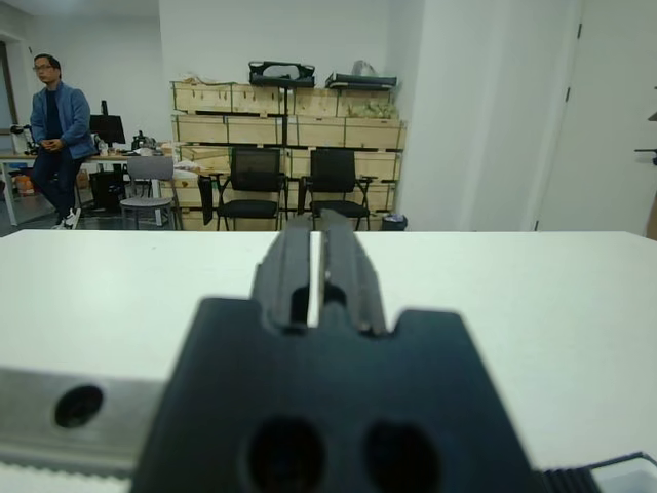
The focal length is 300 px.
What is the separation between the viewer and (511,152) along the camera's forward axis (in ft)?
7.79

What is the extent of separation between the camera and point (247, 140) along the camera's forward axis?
272.4cm

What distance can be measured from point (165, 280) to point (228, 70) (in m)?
3.06

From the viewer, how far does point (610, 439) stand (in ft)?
0.66

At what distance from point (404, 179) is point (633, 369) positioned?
2.43 m

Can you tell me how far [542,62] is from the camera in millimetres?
2177

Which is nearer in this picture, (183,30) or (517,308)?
(517,308)

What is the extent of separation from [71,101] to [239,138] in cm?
134.7

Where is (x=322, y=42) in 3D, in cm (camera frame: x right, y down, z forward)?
(11.7, -195.1, 286.9)

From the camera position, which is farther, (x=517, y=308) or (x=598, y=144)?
(x=598, y=144)

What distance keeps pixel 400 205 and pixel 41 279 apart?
250.4 centimetres

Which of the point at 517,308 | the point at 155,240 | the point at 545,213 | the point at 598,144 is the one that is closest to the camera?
the point at 517,308

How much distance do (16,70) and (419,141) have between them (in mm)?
4722

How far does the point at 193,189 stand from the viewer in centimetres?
246.8

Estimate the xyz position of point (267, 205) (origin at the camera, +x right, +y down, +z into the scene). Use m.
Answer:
(-0.346, -0.339, 2.429)

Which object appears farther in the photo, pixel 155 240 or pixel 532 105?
pixel 532 105

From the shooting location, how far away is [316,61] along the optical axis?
2910mm

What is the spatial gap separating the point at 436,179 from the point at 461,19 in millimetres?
1144

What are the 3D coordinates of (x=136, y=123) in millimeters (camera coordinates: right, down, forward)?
(-2140, -1526, 3707)

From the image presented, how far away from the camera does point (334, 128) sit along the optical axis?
2.67m

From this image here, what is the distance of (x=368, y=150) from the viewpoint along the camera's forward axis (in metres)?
2.72

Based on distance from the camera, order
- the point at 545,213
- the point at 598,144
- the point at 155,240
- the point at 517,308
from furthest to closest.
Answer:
the point at 545,213 > the point at 598,144 > the point at 155,240 > the point at 517,308

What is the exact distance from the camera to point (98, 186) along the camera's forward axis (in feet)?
10.46
